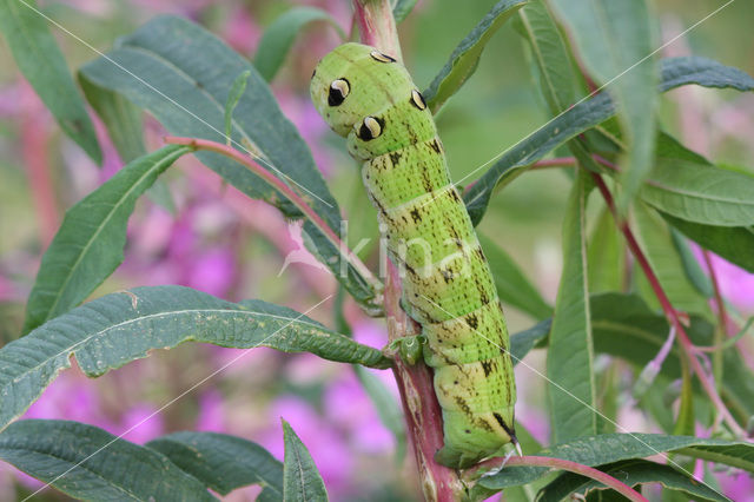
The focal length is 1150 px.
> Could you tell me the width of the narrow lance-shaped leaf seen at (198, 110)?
1.7 cm.
